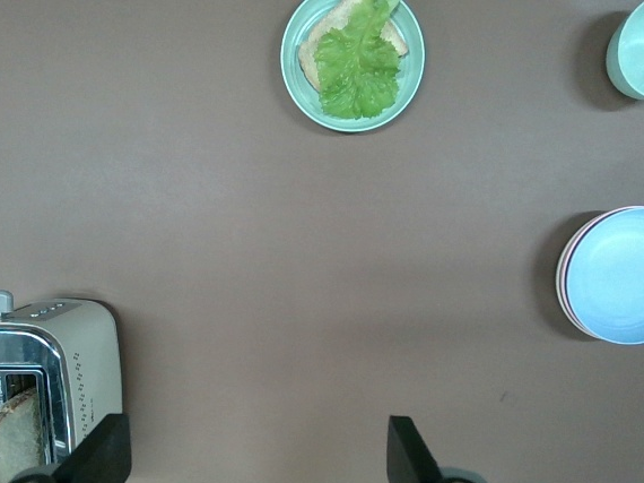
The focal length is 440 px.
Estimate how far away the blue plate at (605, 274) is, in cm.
66.2
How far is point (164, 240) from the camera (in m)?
0.653
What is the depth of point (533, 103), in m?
0.630
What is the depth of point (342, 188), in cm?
64.5
